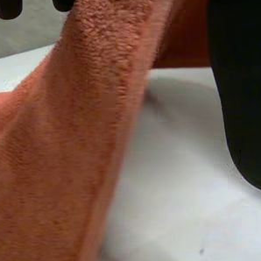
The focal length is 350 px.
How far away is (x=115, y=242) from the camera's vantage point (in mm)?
265

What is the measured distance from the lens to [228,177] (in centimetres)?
32.5

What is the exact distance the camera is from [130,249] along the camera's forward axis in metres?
0.261

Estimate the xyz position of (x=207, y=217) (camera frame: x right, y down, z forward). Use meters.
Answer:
(0.061, 0.070, 0.287)

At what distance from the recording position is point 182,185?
1.043 ft

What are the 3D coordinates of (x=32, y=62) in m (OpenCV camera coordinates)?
(-0.173, -0.120, 0.591)

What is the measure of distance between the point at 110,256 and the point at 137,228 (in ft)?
0.110

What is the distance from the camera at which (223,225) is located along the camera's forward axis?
0.281 m

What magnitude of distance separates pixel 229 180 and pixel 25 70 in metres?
0.383

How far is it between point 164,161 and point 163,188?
0.038 meters

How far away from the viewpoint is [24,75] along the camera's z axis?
21.48 inches

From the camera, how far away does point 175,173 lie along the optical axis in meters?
0.331

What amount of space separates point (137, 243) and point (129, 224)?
0.065 feet

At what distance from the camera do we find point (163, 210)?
0.963 feet

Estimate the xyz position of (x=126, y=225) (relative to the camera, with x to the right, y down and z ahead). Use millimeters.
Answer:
(-4, 77, 280)

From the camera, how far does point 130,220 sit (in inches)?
11.21
